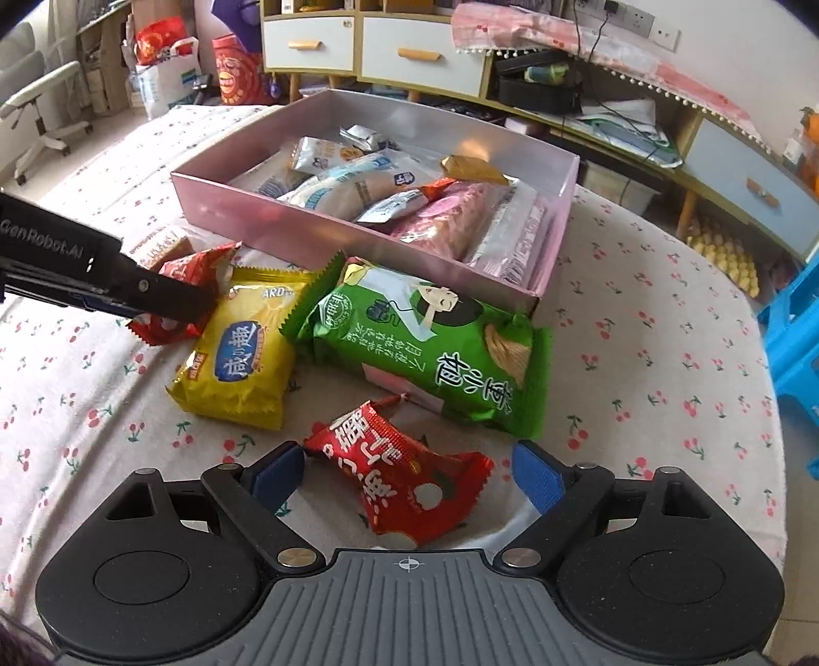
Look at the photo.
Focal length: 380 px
> Need to know how long the green bag at (x=424, y=343) is before moving on. (in metres)
At its longest, the green bag at (x=424, y=343) measures roughly 0.104 meters.
> Quick one: depth of the yellow pack at (x=240, y=349) (metres)?
The yellow pack at (x=240, y=349) is at a depth of 0.161 meters.
> Depth comparison between the pink box at (x=318, y=225) and the green bag at (x=424, y=343): which is farther?
Of the pink box at (x=318, y=225) and the green bag at (x=424, y=343), the more remote from the camera is the pink box.
> For a 0.032 meters opening, is the green bag at (x=424, y=343) narrow enough?
No
